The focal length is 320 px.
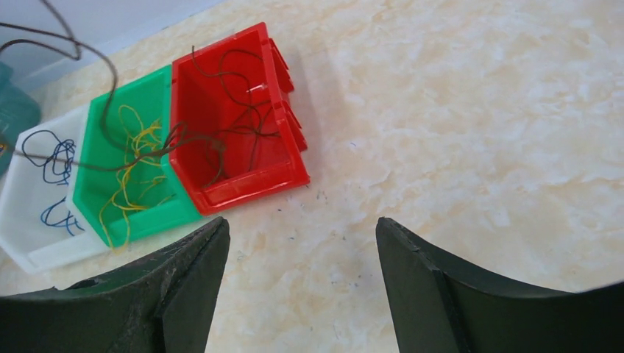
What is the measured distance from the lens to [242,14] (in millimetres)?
497

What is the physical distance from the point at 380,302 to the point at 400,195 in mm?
98

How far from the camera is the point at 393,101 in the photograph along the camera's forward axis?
34.3 cm

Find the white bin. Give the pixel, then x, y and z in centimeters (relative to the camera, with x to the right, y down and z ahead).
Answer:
(44, 254), at (-31.1, 8.7, 36.4)

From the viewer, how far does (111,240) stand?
343mm

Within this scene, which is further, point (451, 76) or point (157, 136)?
point (157, 136)

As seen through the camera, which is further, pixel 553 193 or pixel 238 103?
pixel 238 103

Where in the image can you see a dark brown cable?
(114, 78)

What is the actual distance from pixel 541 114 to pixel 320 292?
10.11 inches

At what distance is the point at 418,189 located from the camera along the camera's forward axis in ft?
0.968

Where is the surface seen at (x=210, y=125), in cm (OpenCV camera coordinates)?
(-12.2, -6.4, 38.3)

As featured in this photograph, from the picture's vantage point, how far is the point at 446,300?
0.076 metres

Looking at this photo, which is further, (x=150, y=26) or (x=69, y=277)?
(x=150, y=26)

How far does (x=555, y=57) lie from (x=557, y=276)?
0.207 m

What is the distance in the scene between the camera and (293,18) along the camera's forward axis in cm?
45.3

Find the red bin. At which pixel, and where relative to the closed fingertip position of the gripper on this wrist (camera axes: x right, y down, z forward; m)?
[287,176], offset (-0.020, -0.022, 0.156)

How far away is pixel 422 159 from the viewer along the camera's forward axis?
0.305 metres

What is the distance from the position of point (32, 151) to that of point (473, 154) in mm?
528

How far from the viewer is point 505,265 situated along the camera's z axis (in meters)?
0.248

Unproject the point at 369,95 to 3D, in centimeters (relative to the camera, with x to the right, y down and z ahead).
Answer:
(6.4, -9.3, 35.6)

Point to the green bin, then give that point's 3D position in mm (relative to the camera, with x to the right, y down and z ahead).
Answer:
[158, 220], at (-162, 45, 334)
